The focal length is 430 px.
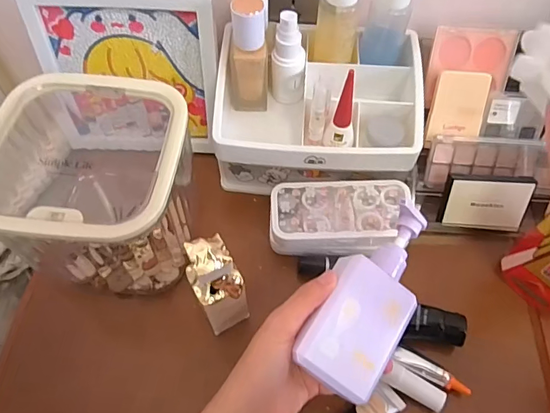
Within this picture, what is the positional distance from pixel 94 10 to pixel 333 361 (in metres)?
0.373

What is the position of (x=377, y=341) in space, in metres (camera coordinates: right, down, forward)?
(0.073, 0.096, 0.305)

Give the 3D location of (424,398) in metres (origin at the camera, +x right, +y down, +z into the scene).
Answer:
(0.124, 0.158, 0.353)

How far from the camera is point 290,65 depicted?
41.5cm

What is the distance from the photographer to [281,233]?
40.2 cm

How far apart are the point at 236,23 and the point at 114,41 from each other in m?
0.135

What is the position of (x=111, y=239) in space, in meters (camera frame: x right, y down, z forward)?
(-0.112, 0.023, 0.291)

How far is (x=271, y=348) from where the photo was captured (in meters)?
0.293

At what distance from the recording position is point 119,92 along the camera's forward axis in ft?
1.211

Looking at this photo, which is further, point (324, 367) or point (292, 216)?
point (292, 216)

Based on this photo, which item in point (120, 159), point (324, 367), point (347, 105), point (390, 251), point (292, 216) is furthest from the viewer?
point (120, 159)

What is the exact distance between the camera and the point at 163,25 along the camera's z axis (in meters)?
0.409

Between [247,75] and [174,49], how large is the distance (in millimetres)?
80

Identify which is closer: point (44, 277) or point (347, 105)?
point (347, 105)

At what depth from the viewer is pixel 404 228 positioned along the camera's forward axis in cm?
34.7

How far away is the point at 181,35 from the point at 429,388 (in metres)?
0.389

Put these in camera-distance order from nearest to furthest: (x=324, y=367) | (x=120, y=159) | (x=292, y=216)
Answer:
(x=324, y=367) → (x=292, y=216) → (x=120, y=159)

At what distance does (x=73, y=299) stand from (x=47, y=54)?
24.1 cm

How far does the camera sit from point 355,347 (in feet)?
0.979

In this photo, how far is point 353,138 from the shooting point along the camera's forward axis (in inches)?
15.97

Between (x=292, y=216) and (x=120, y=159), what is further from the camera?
(x=120, y=159)

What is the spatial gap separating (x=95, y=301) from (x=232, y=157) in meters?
0.190

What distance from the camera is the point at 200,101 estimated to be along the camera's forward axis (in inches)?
18.23
